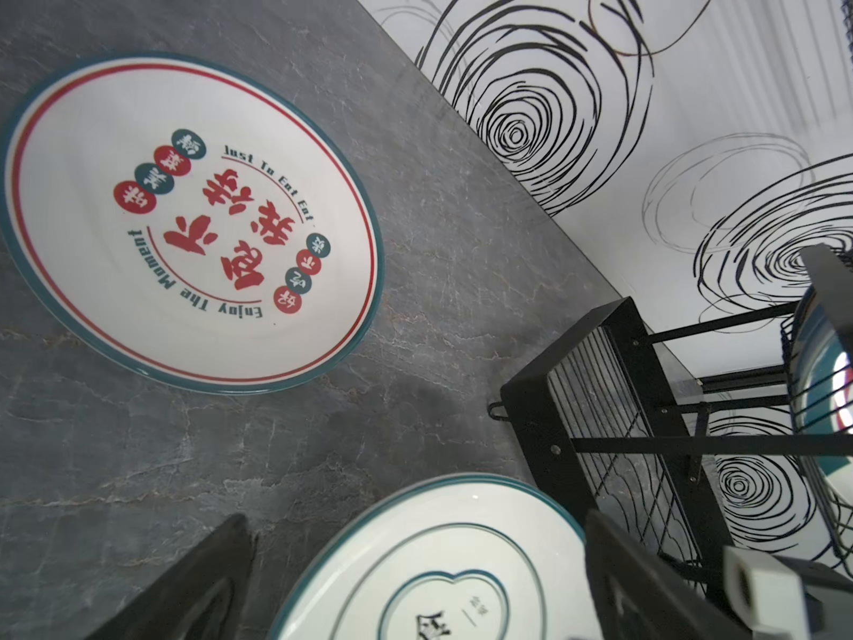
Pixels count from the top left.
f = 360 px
Going 30 cm along the direction the fingers point: short of the red-character plate at <187, 216> still? Write 1 for yes and 0 for no. Answer: 0
Which way must you shift to be aligned with the red-character plate at <187, 216>: left or right? Answer: left
What's the tool-frame vertical offset between the gripper's line and the red-character plate at <187, 216>? Use centimeters. Answer: up 4.4 cm
